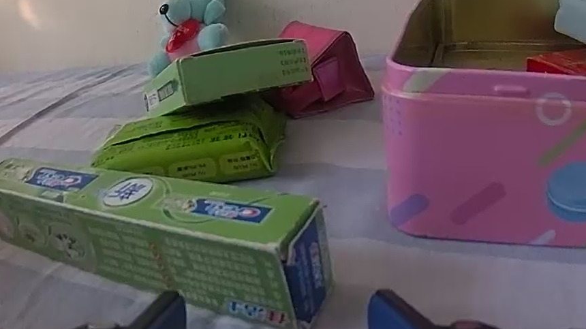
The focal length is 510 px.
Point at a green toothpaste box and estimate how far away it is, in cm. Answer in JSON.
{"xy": [149, 233], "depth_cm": 18.0}
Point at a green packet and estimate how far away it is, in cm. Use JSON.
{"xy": [197, 142], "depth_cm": 26.8}
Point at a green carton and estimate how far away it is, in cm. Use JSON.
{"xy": [231, 80], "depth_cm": 27.2}
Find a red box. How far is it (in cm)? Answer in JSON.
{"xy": [578, 65], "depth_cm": 30.7}
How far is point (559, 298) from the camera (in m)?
0.160
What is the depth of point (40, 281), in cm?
22.1
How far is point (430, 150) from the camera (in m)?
0.184
